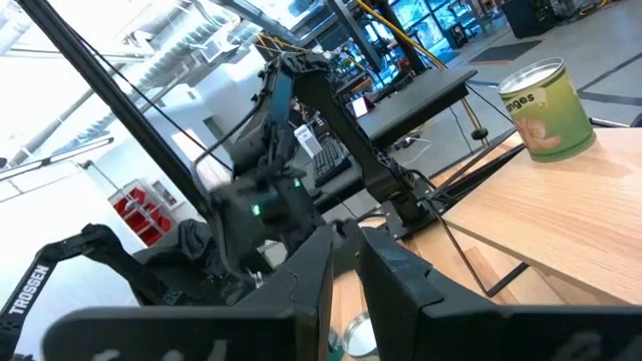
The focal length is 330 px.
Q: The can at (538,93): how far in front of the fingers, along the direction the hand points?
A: 0.267 metres
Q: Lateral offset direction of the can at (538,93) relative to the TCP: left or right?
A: right
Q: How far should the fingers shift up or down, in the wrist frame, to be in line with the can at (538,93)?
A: up: 0.023 metres
